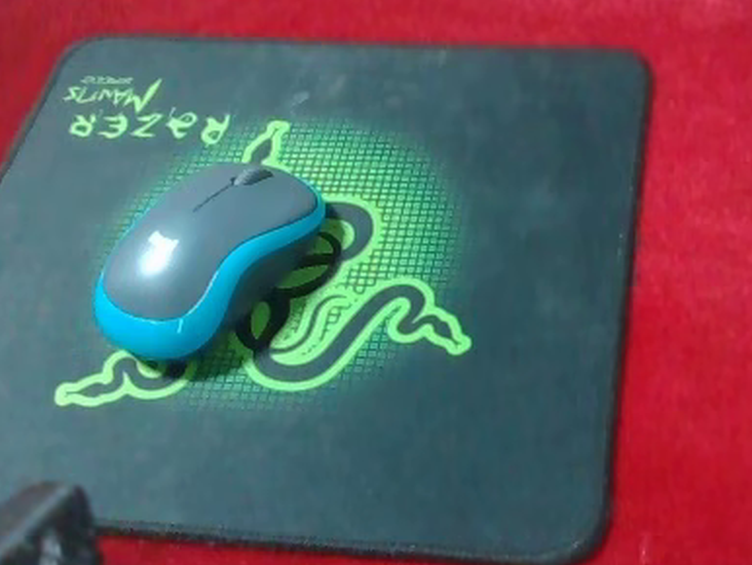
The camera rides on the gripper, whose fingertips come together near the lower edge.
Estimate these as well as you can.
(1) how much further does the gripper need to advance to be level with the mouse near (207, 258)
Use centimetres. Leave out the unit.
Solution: 28.0
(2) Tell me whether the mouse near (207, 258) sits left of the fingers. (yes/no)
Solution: yes
